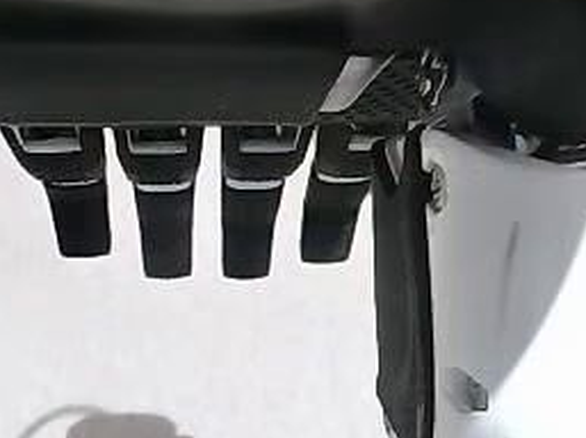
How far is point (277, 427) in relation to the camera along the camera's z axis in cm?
53.8

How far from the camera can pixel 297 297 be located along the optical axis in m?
0.598

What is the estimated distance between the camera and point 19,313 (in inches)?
21.37

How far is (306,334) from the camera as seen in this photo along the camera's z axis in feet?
1.910

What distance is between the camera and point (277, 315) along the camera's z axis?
0.586m

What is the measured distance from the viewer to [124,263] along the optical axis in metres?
0.583

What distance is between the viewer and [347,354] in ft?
1.904

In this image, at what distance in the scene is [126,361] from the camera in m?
0.540
